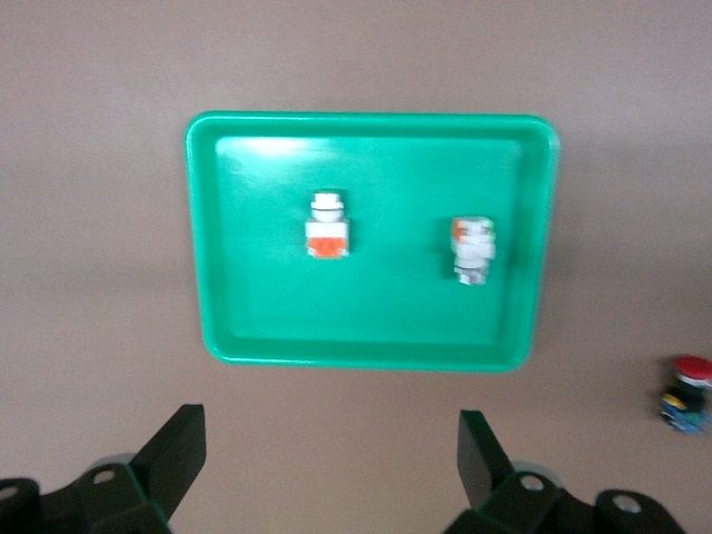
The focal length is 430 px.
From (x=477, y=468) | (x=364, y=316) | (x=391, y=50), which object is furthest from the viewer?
(x=364, y=316)

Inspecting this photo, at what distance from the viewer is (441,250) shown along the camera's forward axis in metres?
0.437

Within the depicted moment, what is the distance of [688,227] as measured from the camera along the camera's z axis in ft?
1.390

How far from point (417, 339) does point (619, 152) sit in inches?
10.56

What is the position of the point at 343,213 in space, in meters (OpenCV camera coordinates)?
(-0.016, -0.058, 0.428)

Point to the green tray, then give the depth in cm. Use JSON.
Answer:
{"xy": [378, 313], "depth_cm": 45.9}

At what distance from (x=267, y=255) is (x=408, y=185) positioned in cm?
15.9

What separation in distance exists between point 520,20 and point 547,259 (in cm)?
22.3

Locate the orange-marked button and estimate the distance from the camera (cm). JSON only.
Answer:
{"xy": [327, 226], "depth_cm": 40.0}

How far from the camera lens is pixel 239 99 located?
0.400 meters

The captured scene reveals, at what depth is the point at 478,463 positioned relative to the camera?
0.124 meters

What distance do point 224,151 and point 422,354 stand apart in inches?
11.27

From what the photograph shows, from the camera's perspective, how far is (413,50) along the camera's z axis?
1.258 feet

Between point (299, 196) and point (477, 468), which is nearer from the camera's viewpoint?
point (477, 468)

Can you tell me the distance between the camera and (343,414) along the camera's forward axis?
49.7 cm

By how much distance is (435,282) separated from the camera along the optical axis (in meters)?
0.447

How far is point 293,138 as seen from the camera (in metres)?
0.408

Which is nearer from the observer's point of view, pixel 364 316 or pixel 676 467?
pixel 364 316

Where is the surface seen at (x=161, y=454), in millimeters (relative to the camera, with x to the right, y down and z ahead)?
(-54, 50, 117)
